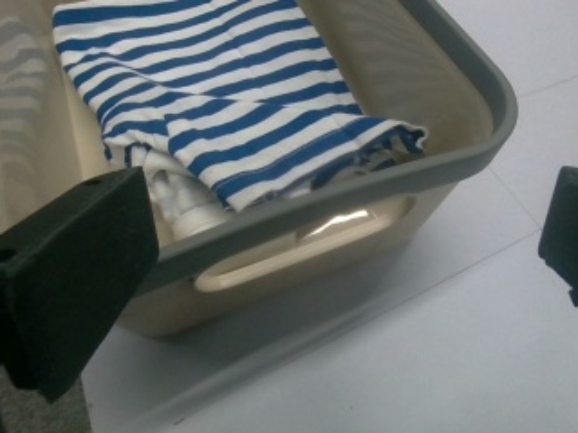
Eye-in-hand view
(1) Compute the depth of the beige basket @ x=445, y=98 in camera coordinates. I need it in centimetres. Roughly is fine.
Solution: roughly 18 cm
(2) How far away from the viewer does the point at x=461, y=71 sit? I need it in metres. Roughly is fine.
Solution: roughly 0.17 m
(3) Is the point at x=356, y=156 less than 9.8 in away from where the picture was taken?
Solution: yes
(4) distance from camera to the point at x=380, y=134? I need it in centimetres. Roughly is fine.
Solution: roughly 19 cm
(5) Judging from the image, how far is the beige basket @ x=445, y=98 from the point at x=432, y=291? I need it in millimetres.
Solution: roughly 98 mm
